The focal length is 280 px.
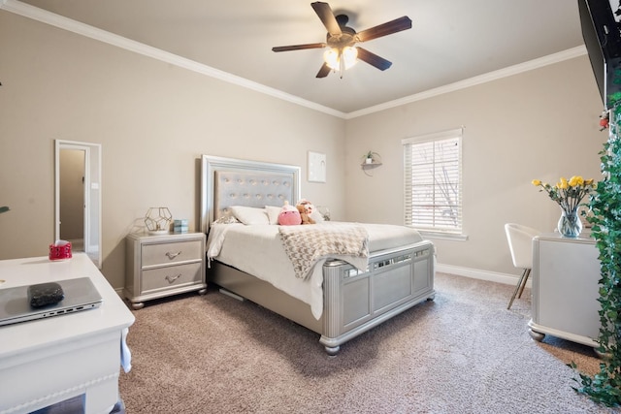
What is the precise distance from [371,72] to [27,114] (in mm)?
3666

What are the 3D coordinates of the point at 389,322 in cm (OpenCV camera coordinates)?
(70, 103, 250)

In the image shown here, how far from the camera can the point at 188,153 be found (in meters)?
3.51

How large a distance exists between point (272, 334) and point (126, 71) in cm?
312

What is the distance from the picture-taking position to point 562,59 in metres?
3.22

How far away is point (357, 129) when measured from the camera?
17.5 ft

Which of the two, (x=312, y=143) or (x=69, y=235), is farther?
(x=312, y=143)

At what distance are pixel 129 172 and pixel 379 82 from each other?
3415 millimetres

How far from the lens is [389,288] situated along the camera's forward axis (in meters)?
2.43

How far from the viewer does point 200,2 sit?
7.98 ft

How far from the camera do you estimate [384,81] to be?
3990mm

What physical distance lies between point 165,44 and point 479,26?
326 cm

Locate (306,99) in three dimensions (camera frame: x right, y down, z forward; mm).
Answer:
(-74, -1814, 4738)

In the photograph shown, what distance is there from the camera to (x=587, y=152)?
10.1 ft

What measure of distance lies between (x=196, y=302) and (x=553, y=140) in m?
4.43

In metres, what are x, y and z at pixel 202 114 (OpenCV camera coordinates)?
(-1.39, -1.19, 3.62)

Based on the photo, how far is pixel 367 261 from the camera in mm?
2051

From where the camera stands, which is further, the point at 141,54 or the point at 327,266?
the point at 141,54

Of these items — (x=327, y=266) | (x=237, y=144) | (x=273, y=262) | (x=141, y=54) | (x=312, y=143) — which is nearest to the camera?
(x=327, y=266)

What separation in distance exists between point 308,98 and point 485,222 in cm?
327

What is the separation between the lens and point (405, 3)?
2.42 metres

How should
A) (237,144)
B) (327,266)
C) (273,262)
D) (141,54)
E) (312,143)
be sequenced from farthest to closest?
(312,143), (237,144), (141,54), (273,262), (327,266)

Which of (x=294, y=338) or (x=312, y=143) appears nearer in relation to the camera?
(x=294, y=338)
